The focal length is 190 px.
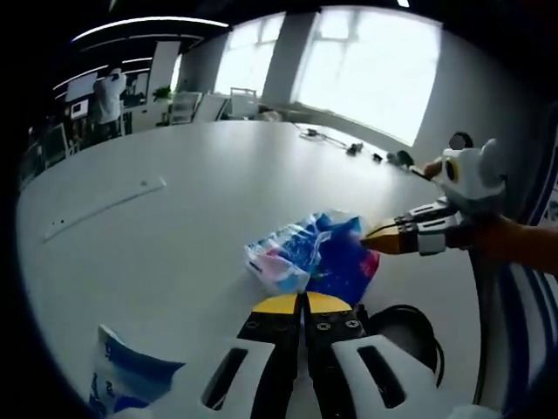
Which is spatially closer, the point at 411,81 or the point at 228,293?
the point at 228,293

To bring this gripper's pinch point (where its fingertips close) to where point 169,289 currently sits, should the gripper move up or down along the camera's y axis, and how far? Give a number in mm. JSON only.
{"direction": "down", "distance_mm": 20}

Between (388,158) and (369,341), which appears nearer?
(369,341)

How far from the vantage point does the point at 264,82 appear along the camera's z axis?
7.540 feet

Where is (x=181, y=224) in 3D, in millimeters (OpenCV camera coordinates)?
(-147, 13, 205)

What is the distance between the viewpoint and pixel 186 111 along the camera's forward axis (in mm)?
2183

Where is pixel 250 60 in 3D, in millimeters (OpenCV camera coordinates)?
(-808, -2758, 2376)

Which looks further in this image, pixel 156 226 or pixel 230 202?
pixel 230 202

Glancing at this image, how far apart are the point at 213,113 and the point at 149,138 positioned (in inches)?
39.73

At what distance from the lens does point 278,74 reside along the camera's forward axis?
211.6 cm

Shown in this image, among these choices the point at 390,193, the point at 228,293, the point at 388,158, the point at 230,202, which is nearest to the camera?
the point at 228,293

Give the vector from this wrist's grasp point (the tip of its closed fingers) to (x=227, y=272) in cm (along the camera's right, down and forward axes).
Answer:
(-6.7, 0.8, 4.6)

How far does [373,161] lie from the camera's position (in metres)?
0.789

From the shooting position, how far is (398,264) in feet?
0.782

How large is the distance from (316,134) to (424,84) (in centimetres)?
156.3

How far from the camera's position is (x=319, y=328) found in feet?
0.241

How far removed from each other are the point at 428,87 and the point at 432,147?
670 millimetres

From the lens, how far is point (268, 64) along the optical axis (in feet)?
7.329

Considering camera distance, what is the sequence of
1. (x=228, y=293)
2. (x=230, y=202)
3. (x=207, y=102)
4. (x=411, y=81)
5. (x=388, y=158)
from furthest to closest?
1. (x=411, y=81)
2. (x=207, y=102)
3. (x=388, y=158)
4. (x=230, y=202)
5. (x=228, y=293)

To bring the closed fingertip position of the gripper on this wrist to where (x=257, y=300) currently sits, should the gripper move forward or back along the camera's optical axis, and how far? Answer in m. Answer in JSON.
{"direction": "forward", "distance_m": 0.031}

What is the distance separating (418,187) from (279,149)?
2.033 feet

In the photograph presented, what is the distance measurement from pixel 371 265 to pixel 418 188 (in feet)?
2.271

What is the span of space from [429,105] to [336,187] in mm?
1855

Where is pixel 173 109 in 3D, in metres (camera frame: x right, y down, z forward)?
(-1.859, -1.600, 2.013)

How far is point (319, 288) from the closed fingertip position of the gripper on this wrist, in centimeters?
3.5

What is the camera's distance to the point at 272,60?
207.1 centimetres

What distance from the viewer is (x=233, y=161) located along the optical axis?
0.406 m
